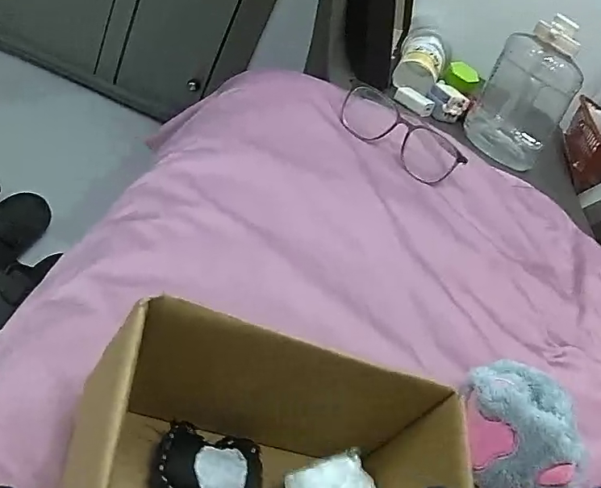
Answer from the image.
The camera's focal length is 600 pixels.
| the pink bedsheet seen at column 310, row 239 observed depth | 453 millimeters. |
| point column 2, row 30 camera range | 1298 millimeters. |
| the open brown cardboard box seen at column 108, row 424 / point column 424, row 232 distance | 376 millimeters. |
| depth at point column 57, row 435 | 263 millimeters. |
